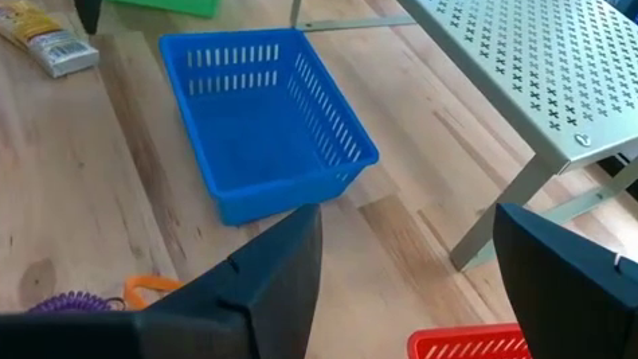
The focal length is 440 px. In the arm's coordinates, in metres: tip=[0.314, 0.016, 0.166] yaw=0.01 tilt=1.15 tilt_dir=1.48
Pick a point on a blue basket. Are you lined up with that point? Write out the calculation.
Blue basket: at (284, 148)
Going straight down, the gripper lands: below the picture
Offset right in the picture: about -0.046 m
Offset up in the picture: about 0.179 m
Picture right, in the arm's axes = (cos(yaw), sin(yaw)) = (cos(0.01), sin(0.01)) = (1.000, 0.010)
Picture up, in the arm's axes = (-sin(yaw), cos(yaw)) = (-0.010, 1.000)
Move = offset right * picture right + offset up * picture up = -0.046 * (1.000, 0.010) + 0.179 * (-0.010, 1.000) = (-0.048, 0.179) m
Goal = tip + move = (0.314, 0.016) + (-0.048, 0.179) = (0.266, 0.195) m
Distance to move = sqrt((-0.048)^2 + 0.179^2) = 0.185 m
Lined up (within 0.02 m)? 0.185 >= 0.02, so no
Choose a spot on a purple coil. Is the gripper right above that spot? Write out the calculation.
Purple coil: at (75, 300)
Going straight down, the gripper lands: below the picture
Offset right in the picture: about -0.137 m
Offset up in the picture: about 0.037 m
Picture right, in the arm's axes = (cos(yaw), sin(yaw)) = (cos(0.01), sin(0.01)) = (1.000, 0.010)
Picture up, in the arm's axes = (-sin(yaw), cos(yaw)) = (-0.010, 1.000)
Move = offset right * picture right + offset up * picture up = -0.137 * (1.000, 0.010) + 0.037 * (-0.010, 1.000) = (-0.137, 0.036) m
Goal = tip + move = (0.314, 0.016) + (-0.137, 0.036) = (0.177, 0.052) m
Distance to move = sqrt((-0.137)^2 + 0.036^2) = 0.142 m
Lined up (within 0.02 m)? 0.142 >= 0.02, so no
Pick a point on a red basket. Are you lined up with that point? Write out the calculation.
Red basket: at (472, 356)
Going straight down, the gripper lands: below the picture
Offset right in the picture: about 0.081 m
Offset up in the picture: about 0.023 m
Picture right, in the arm's axes = (cos(yaw), sin(yaw)) = (cos(0.01), sin(0.01)) = (1.000, 0.010)
Picture up, in the arm's axes = (-sin(yaw), cos(yaw)) = (-0.010, 1.000)
Move = offset right * picture right + offset up * picture up = 0.081 * (1.000, 0.010) + 0.023 * (-0.010, 1.000) = (0.081, 0.024) m
Goal = tip + move = (0.314, 0.016) + (0.081, 0.024) = (0.395, 0.040) m
Distance to move = sqrt(0.081^2 + 0.024^2) = 0.084 m
Lined up (within 0.02 m)? 0.084 >= 0.02, so no
